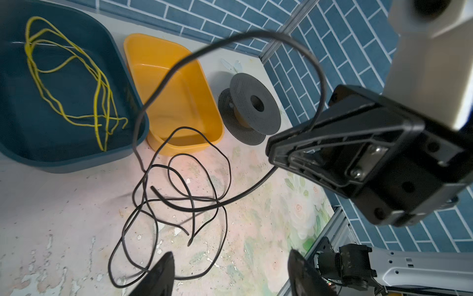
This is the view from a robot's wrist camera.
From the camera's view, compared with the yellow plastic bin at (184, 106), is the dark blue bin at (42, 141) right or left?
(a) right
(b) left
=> (b) left
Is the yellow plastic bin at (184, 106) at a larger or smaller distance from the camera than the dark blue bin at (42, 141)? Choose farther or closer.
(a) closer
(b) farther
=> (b) farther
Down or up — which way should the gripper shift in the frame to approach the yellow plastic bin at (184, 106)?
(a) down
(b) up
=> (b) up
